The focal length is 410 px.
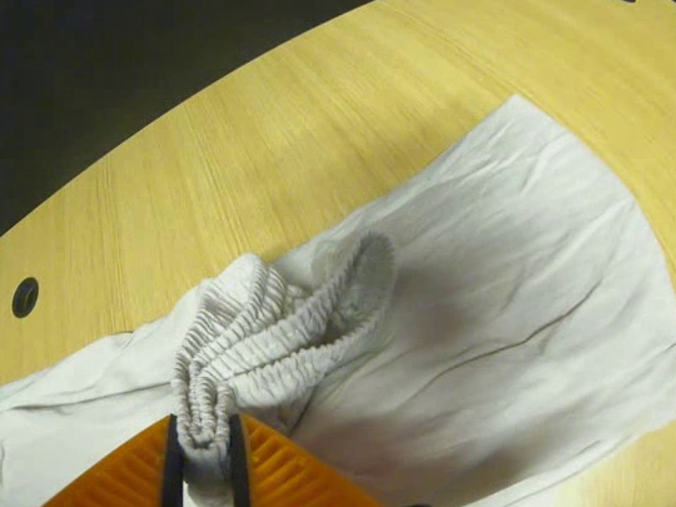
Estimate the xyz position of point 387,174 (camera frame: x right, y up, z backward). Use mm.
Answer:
(42, 69, -314)

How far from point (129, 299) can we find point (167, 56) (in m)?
0.289

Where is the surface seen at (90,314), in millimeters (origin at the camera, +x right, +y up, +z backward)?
(-259, -78, -364)

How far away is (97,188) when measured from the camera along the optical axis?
1.384 feet

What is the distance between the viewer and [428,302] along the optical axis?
0.781ft

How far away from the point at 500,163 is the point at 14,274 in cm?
59.8

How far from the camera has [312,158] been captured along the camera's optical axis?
1.131 feet

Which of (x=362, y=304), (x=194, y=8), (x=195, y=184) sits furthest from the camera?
(x=195, y=184)

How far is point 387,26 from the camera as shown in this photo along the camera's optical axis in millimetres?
370

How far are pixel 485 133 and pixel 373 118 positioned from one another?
0.115 metres

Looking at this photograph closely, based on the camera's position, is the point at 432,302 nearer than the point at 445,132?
Yes

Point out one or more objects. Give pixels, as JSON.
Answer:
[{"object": "trousers", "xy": [520, 289]}, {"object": "waist", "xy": [269, 339]}]

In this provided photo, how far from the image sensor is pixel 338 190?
0.324 meters

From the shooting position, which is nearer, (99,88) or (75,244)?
(99,88)

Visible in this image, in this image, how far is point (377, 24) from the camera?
375mm

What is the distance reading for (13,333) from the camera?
38.9 cm

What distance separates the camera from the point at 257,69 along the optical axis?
0.402 metres

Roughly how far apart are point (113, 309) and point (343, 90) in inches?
13.48
